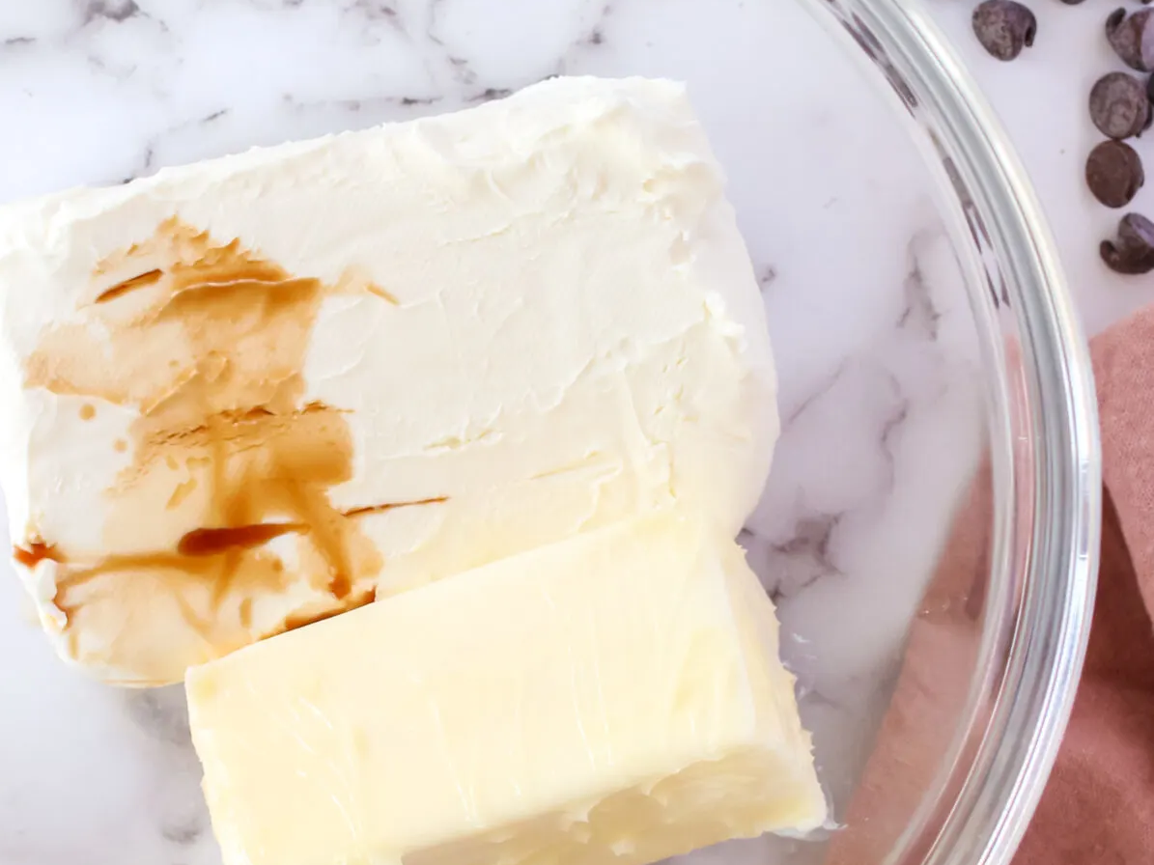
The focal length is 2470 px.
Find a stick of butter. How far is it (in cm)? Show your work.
Position in the image: (500, 737)
Endpoints: (213, 821), (776, 657)
Apparent size = sqrt((776 - 213)**2 + (821 - 657)**2) = 586 px
Real size ~ 7.9 cm
Distance from the camera = focal length * real size / apparent size = 2470 * 7.9 / 586 = 33.3 cm
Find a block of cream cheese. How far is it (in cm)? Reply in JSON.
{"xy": [361, 368], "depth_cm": 34.3}
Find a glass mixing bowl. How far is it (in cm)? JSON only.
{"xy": [65, 791], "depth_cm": 38.5}
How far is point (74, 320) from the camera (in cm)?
34.1
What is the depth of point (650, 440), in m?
0.344
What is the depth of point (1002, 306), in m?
0.383
